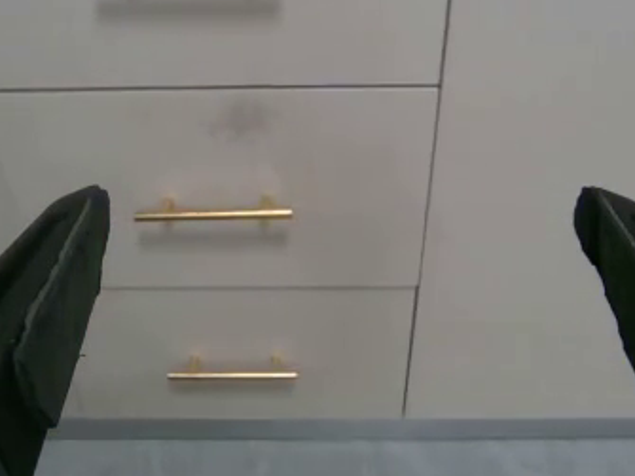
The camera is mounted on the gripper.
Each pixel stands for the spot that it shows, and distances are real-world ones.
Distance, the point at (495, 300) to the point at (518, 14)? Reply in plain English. Just about 0.320 m.
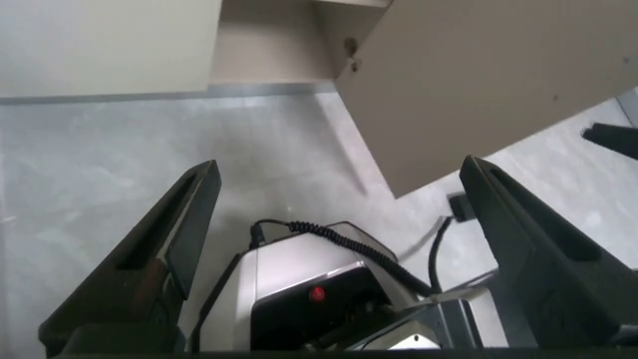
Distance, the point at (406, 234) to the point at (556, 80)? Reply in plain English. Just about 0.627 m.
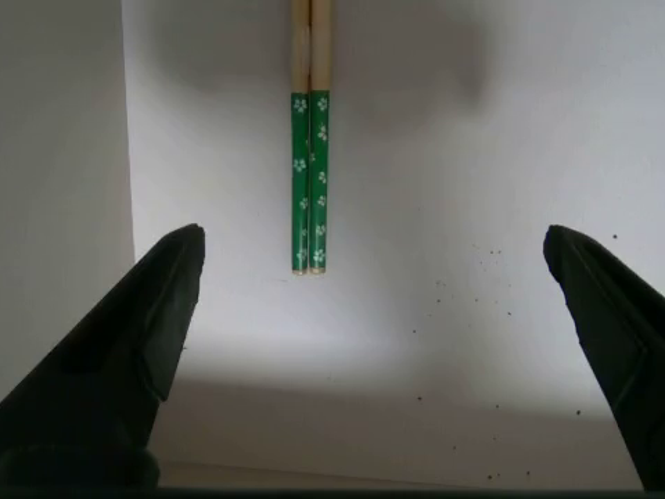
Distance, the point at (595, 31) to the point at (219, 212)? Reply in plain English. Just about 0.163 m.
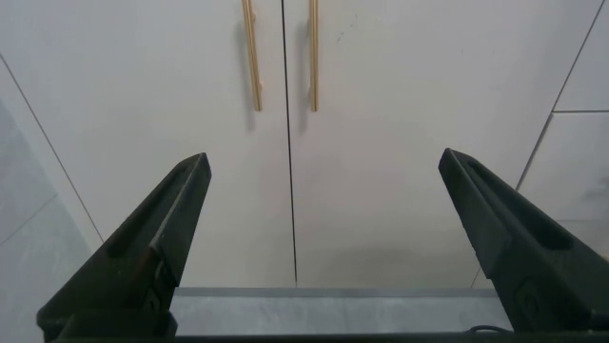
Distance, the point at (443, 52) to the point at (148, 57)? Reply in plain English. Just about 0.383 m.
